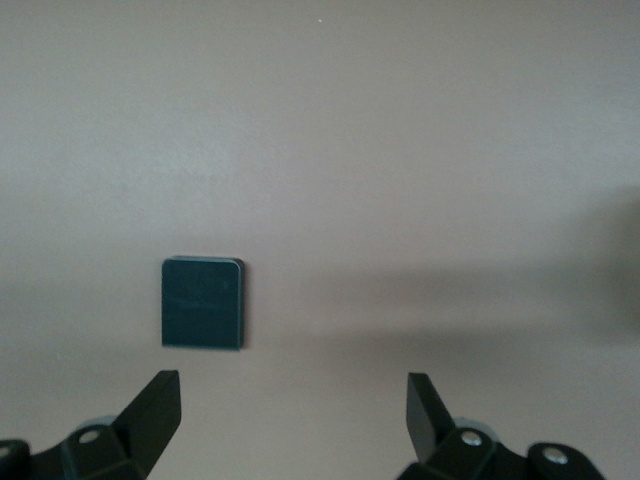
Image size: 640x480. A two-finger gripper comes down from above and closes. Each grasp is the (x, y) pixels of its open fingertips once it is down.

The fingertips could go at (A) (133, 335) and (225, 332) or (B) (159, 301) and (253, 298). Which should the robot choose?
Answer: B

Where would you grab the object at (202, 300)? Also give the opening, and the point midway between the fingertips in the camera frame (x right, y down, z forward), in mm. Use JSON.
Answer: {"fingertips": [[158, 300], [254, 303]], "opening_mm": 90, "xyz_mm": [-108, 56, 357]}

